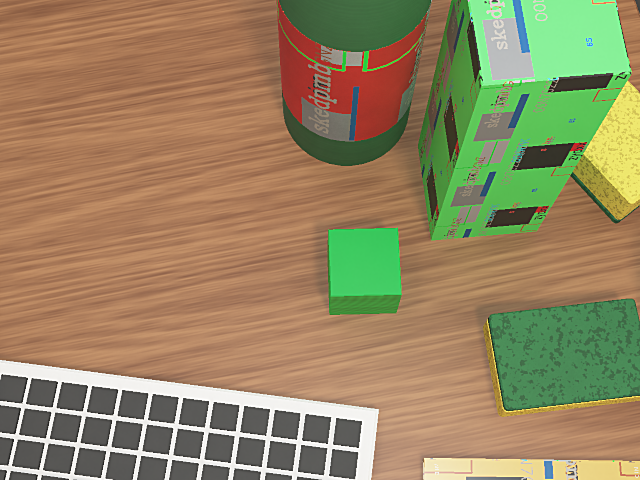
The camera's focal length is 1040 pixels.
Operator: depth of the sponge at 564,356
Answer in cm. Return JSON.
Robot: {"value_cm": 63.9}
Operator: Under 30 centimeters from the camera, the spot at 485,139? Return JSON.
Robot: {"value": false}
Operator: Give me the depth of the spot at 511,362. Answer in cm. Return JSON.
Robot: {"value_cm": 63.7}
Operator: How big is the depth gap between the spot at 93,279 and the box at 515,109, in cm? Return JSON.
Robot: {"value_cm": 16.8}
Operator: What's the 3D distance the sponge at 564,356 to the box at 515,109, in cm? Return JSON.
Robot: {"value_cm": 19.3}
